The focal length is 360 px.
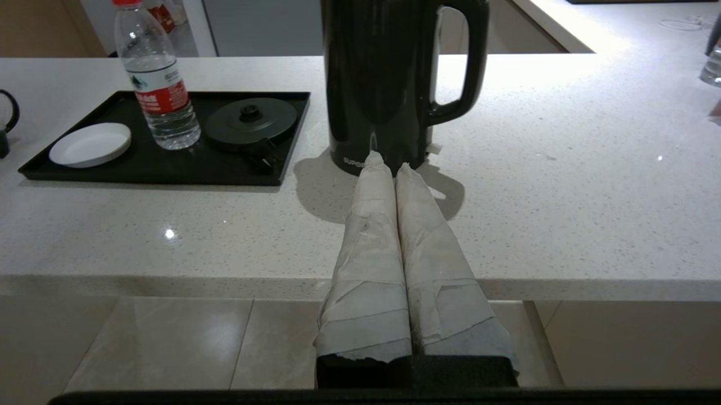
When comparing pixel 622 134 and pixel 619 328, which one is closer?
pixel 622 134

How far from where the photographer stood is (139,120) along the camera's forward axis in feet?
1.915

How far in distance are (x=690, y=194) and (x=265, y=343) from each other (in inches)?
44.87

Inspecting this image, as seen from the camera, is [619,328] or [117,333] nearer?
[619,328]

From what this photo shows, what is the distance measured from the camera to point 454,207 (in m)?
0.424

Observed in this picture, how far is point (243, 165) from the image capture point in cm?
49.1

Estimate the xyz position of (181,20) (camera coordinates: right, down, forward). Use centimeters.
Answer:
(-185.9, -188.4, 362.3)

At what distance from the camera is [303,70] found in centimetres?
72.5

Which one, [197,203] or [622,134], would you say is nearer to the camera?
[197,203]

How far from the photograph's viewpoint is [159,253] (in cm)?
38.2

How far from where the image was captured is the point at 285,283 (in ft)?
1.174

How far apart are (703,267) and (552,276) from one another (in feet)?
0.515

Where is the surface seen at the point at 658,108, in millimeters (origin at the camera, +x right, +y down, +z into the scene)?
(491, -160, 589)

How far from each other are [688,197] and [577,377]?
0.763 m

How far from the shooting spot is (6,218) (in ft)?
1.398

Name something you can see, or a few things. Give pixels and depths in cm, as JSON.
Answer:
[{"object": "kettle", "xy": [383, 79], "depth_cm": 38.3}]

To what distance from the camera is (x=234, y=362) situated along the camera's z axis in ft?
3.739

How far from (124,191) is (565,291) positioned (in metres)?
0.533
